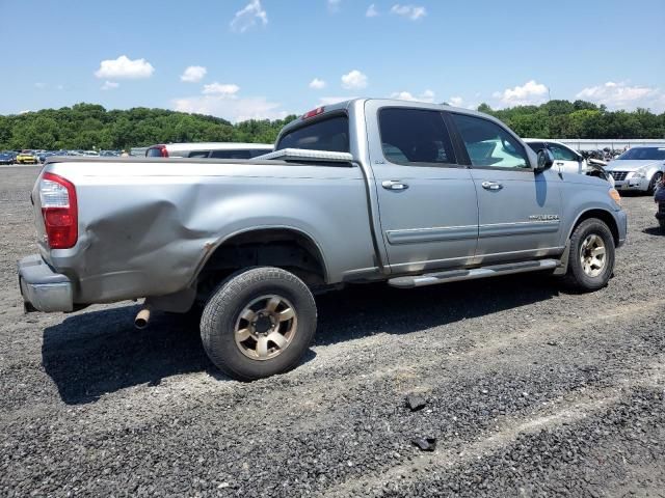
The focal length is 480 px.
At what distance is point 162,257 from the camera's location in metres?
3.12

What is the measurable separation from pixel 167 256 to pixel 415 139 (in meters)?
2.41

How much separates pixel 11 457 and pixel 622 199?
16101 mm

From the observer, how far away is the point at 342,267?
3771mm

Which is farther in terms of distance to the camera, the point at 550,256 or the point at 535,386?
the point at 550,256

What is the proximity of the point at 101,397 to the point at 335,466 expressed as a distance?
173cm

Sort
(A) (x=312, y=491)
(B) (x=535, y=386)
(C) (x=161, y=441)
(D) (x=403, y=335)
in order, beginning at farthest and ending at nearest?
1. (D) (x=403, y=335)
2. (B) (x=535, y=386)
3. (C) (x=161, y=441)
4. (A) (x=312, y=491)

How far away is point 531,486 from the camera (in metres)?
2.25

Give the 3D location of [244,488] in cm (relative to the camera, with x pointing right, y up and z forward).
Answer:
(-41, -111, 225)

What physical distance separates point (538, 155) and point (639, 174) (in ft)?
39.3

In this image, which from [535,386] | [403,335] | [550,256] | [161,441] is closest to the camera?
[161,441]

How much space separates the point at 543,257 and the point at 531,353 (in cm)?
174

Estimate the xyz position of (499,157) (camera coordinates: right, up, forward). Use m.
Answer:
(1.67, 0.92, 4.86)

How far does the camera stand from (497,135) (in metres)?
4.96

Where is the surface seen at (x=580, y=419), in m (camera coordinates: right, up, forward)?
(1.42, -0.98, 2.77)

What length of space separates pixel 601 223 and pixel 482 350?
261 cm

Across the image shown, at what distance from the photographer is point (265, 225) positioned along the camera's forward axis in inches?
133

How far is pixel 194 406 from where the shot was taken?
305cm

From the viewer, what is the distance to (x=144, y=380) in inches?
136

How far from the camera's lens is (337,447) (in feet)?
8.38

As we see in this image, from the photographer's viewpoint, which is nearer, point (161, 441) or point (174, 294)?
point (161, 441)

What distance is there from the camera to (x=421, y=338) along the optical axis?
4121 mm
